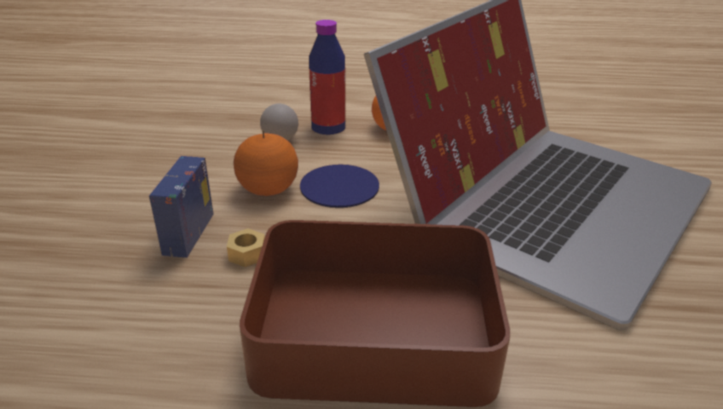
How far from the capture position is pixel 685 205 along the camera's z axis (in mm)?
742

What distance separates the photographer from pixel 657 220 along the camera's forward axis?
71.5cm

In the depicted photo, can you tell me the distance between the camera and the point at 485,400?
0.50 meters

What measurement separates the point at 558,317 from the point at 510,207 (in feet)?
0.58

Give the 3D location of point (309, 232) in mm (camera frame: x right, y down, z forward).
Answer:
(-53, 28, 617)

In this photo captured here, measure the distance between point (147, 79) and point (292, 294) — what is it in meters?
0.67

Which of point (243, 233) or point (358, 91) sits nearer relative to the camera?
point (243, 233)

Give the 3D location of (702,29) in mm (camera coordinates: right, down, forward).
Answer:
(788, -404, 1390)

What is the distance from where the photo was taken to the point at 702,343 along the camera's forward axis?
0.57m

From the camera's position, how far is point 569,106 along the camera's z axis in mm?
1017

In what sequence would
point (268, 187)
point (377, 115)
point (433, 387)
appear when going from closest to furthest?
point (433, 387)
point (268, 187)
point (377, 115)

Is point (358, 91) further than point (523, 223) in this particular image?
Yes

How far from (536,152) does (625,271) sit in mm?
263

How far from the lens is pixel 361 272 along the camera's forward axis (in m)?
0.64

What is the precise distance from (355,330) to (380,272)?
0.09m

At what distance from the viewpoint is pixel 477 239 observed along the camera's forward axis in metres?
0.60

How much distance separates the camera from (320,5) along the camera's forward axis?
152.9 cm

